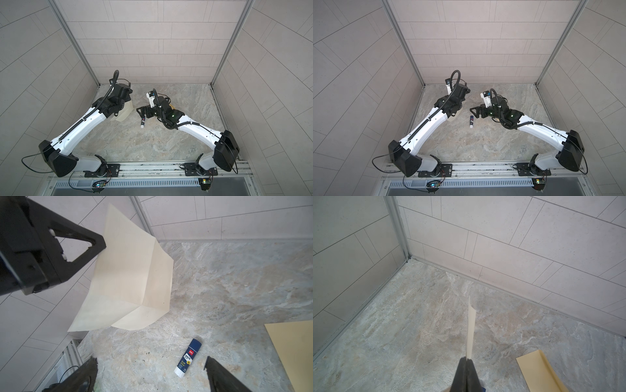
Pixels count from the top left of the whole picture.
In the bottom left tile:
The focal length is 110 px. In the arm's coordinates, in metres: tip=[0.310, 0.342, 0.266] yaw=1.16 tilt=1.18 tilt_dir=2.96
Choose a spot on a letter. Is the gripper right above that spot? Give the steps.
Letter: pixel (128, 277)
Spot straight below the gripper: (199, 382)
Error right in the picture ≈ -0.040 m
Error up in the picture ≈ 0.125 m
Picture right, in the arm's axes = (cos(yaw), sin(yaw)) = (cos(1.16), sin(1.16)) = (0.399, 0.917)
Picture up, in the arm's axes = (-sin(yaw), cos(yaw)) = (-0.917, 0.399)
Move = error right × picture right + error up × picture up = -0.040 × (0.399, 0.917) + 0.125 × (-0.917, 0.399) = (-0.131, 0.013) m
Goal = tip + move = (0.310, 0.342) + (-0.131, 0.013) = (0.179, 0.355) m
Length of the move = √((-0.131)² + 0.013²) = 0.132 m
Lined up (within 0.02 m)? 0.132 ≥ 0.02, so no
